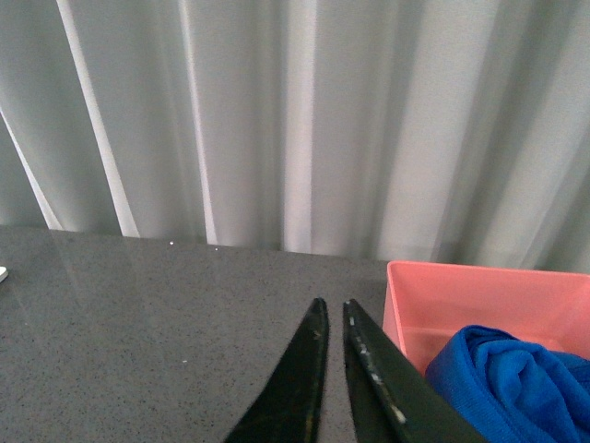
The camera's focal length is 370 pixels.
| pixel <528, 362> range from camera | 13 inches |
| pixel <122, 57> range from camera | 20 inches |
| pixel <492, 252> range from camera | 24 inches |
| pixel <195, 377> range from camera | 17 inches |
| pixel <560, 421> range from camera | 14 inches |
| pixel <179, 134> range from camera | 24 inches |
